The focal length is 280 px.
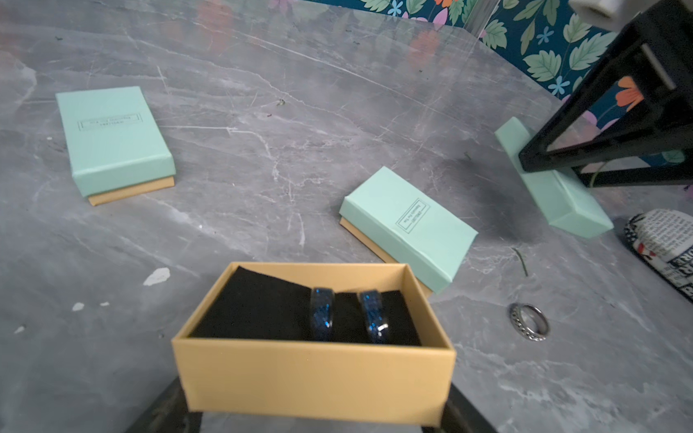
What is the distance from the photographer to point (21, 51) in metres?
0.216

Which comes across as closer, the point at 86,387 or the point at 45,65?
the point at 86,387

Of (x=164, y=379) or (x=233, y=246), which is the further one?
(x=233, y=246)

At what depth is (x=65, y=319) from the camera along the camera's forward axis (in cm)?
11.6

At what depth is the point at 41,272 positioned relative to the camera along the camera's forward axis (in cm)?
12.3

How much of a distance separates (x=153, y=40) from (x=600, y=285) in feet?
1.575

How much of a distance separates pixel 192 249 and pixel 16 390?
3.43 inches

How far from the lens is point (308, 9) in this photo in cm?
49.1

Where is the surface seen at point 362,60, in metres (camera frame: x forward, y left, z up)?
(0.409, -0.021, 0.212)

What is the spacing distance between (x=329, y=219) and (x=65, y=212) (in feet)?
0.532

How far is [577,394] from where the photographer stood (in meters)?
0.177

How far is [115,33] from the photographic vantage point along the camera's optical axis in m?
0.275

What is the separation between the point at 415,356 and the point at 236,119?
0.238m

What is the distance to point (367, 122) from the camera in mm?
305

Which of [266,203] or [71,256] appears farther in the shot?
[266,203]

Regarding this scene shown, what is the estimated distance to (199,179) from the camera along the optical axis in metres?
0.189

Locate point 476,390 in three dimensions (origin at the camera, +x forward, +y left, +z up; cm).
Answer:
(15.9, -7.0, -8.9)
